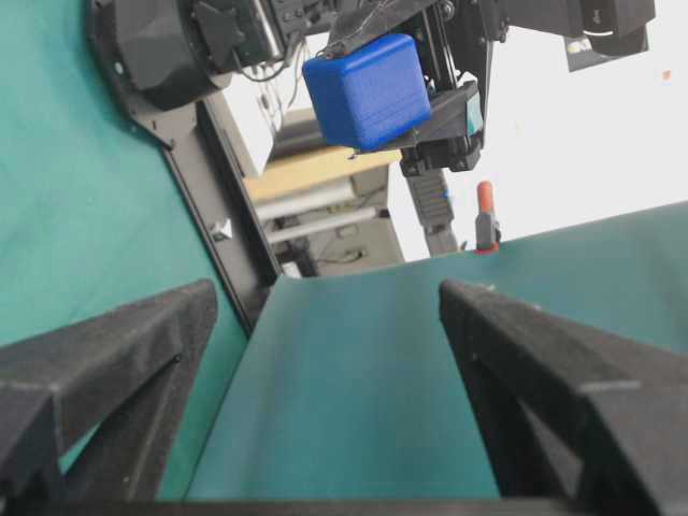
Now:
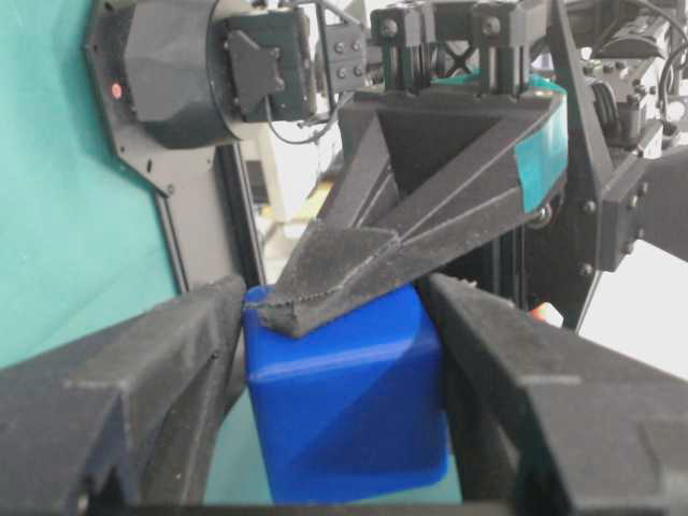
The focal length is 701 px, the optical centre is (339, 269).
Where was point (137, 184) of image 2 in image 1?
[146, 142]
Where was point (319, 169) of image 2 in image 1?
[274, 129]
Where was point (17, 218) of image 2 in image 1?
[77, 171]
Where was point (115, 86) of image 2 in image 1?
[117, 64]
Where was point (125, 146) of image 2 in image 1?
[134, 110]
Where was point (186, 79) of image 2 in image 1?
[170, 46]
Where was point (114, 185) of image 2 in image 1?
[131, 145]
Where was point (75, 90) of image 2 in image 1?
[89, 73]
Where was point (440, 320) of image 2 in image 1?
on the gripper
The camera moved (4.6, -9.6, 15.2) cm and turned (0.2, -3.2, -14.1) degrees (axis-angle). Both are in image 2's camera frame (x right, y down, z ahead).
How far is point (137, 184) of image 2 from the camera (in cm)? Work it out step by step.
Same point in image 1: (146, 142)
Lens distortion: small
Without the rotation = (146, 142) rotated by (-0.2, 3.2, 14.1) degrees = (223, 108)
Shift in x = 223 - 137 = 86 px
Pixels from centre = 223 - 339 = -116 px
Depth = (focal length · move right - pixels from centre · move ahead) / shift = (701 · 4.6 - (-116) · 15.2) / 86 = (3224.6 - (-1763.2)) / 86 = 4987.8 / 86 = 58.0 cm
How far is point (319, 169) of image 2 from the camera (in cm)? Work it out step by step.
Same point in image 1: (274, 129)
Lens distortion: small
Without the rotation = (274, 129) rotated by (-0.2, 3.2, 14.1) degrees = (349, 125)
Shift in y = 125 - 169 = -44 px
Pixels from centre = 125 - 269 = -144 px
Depth = (focal length · move down - pixels from centre · move ahead) / shift = (701 · (-9.6) - (-144) · 15.2) / (-44) = (-6729.6 - (-2188.8)) / (-44) = -4540.8 / (-44) = 103.2 cm
